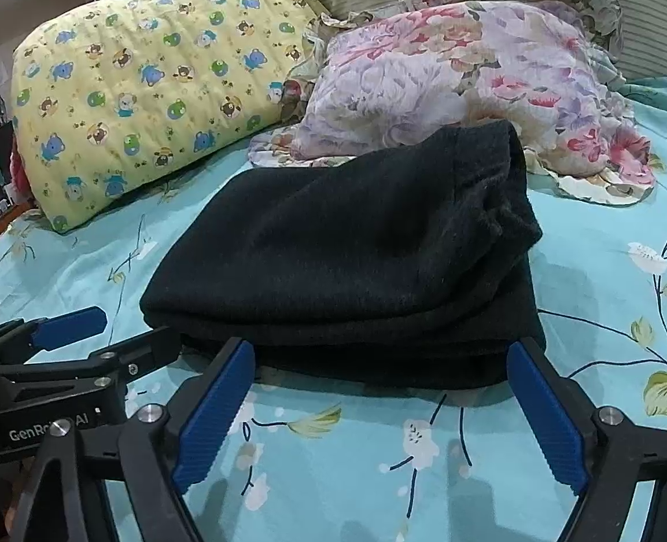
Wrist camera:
- Checking: how far is the spot at (498,540) from my camera right now? A rough figure will do.
- 103 mm
- Does the spot at (401,182) lie beyond 90 mm of the camera? Yes or no?
- yes
- How far away from the viewer does the spot at (542,254) sit? A rough figure will do.
- 216 mm
- Estimate how far the spot at (497,124) lies from the spot at (542,254) in the physical scene. A rough figure will do.
- 103 mm
- The spot at (320,231) and the spot at (463,44): which is further from the camera?
- the spot at (463,44)
